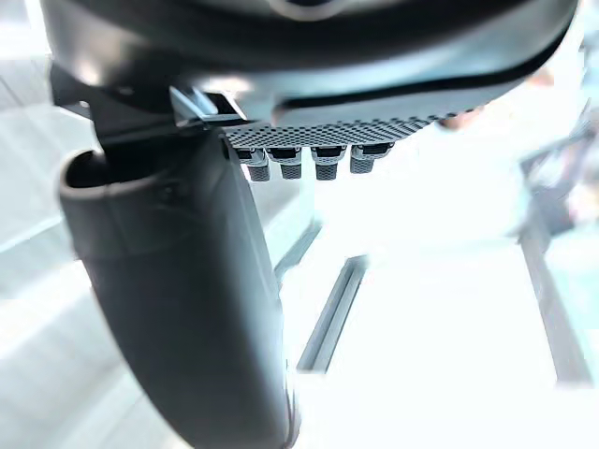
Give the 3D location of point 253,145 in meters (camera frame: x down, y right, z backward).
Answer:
(-0.025, -0.015, -0.084)

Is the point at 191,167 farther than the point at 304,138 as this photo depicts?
No

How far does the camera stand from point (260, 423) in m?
0.069

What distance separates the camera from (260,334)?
6.5 cm

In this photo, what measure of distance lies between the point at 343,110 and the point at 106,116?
44mm

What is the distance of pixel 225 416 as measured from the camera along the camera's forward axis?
65mm

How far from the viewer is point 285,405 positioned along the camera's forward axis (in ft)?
0.251

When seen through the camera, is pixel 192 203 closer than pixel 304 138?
Yes

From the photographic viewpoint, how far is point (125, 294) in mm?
51

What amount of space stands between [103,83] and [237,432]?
0.078 meters

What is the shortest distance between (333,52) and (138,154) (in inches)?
1.48

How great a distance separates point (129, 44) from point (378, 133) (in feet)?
0.197

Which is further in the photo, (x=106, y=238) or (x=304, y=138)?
(x=304, y=138)

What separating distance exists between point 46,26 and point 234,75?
1.12 inches

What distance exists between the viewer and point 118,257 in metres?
0.049

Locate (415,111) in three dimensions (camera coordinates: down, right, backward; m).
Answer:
(-0.026, 0.024, -0.062)

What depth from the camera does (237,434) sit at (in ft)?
0.222

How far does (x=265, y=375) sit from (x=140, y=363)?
0.027 m

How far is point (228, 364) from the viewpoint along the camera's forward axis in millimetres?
61

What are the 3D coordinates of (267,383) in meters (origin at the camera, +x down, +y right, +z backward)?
(0.037, -0.009, -0.067)

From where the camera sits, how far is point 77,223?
0.047m
